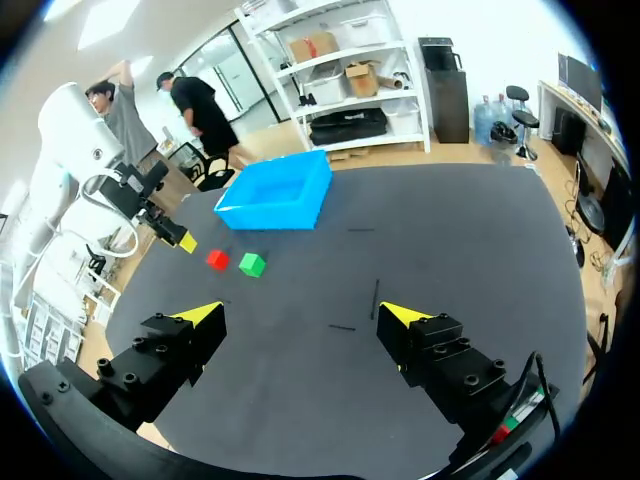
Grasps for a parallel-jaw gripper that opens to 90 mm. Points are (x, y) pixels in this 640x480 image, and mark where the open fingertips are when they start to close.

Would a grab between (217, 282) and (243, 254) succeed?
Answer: No

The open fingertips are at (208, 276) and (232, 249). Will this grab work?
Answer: Yes

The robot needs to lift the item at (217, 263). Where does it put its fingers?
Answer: [[211, 273], [229, 251]]

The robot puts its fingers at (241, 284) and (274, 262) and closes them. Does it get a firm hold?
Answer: No

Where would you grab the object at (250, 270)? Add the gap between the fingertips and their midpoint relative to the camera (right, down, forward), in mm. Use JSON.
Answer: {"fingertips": [[245, 280], [264, 255]], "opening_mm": 60, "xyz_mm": [-97, 62, 372]}

